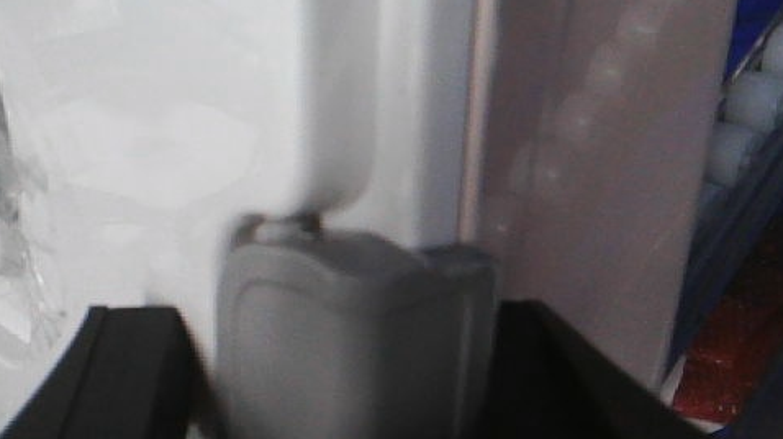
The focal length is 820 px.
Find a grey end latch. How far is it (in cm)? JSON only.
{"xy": [356, 339], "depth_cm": 8.1}
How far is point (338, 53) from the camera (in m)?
0.087
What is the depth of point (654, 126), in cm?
11.4
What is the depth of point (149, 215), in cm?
11.5
